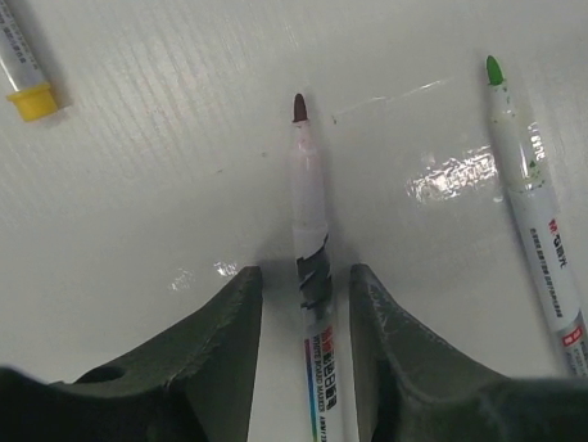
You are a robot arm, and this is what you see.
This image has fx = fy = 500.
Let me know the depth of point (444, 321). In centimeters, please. 15.3 centimeters.
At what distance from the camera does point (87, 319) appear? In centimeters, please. 16.3 centimeters.
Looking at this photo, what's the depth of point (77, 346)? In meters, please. 0.168 meters.
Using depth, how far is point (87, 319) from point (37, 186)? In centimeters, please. 4.5 centimeters.
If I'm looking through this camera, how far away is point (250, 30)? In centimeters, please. 12.4 centimeters.
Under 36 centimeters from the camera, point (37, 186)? Yes.
